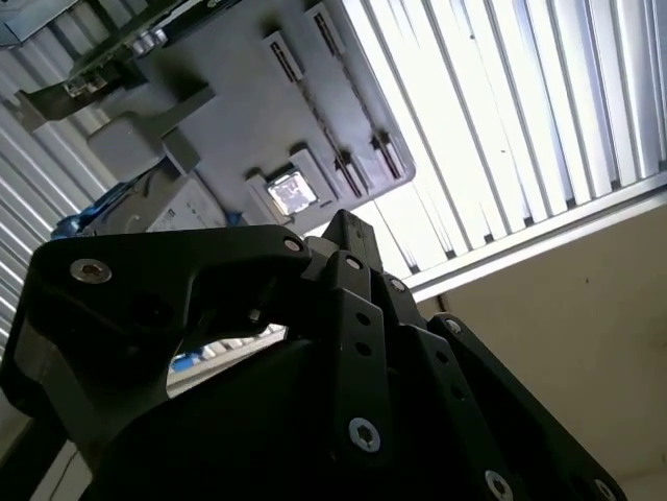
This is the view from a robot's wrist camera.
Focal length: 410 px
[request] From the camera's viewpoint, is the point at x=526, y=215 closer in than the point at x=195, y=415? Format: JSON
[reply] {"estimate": false}
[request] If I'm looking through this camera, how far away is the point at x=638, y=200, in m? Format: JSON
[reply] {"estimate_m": 0.382}
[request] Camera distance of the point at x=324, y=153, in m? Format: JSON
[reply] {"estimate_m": 0.353}
